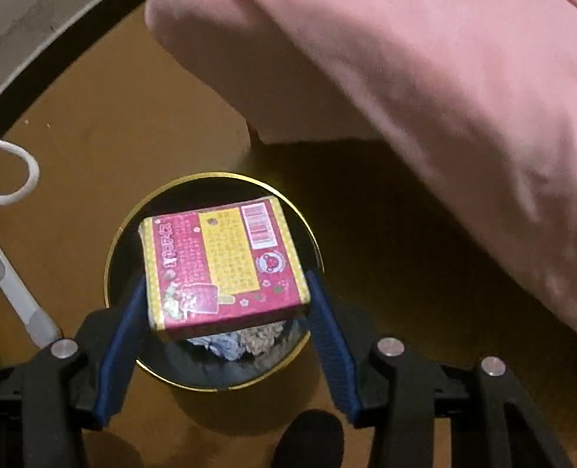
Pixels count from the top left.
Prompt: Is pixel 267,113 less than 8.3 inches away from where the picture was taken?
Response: No

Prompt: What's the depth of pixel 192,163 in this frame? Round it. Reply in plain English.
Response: Maybe 27 inches.

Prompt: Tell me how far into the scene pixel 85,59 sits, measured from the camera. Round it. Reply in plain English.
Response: It's 31 inches away.

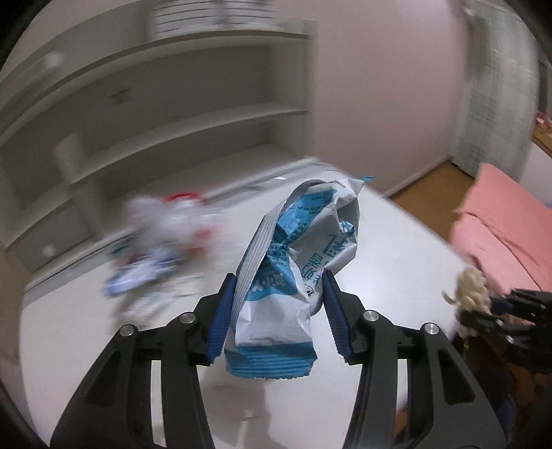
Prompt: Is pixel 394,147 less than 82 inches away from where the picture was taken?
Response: Yes

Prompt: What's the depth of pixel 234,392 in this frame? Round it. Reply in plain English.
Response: Maybe 6 inches.

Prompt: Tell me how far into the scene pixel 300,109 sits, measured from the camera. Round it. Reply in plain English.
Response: It's 16 inches away.

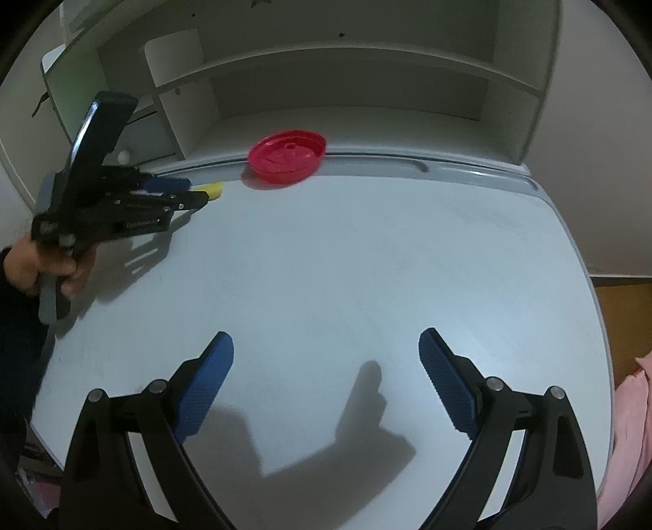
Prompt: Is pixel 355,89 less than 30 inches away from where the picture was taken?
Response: Yes

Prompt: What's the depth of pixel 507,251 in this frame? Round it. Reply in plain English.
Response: Maybe 7 inches.

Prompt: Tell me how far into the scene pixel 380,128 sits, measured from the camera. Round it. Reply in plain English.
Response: It's 12 inches away.

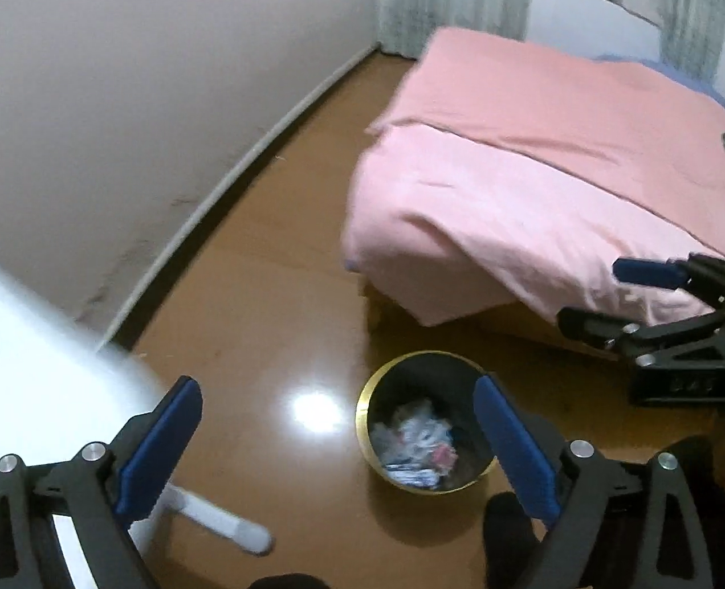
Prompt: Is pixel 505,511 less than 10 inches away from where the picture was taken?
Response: No

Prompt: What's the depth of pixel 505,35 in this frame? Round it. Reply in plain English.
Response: Maybe 79 inches.

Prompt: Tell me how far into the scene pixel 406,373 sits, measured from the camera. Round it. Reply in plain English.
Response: It's 24 inches away.

